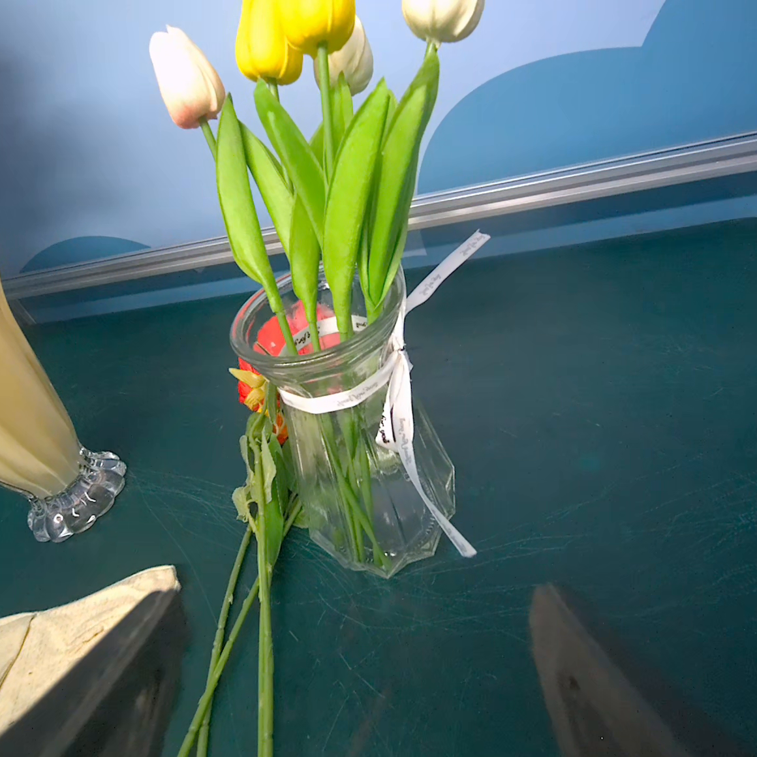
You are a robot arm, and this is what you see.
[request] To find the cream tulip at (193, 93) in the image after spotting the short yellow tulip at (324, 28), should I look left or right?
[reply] left
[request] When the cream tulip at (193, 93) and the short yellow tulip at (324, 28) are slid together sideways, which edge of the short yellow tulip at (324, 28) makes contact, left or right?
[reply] left
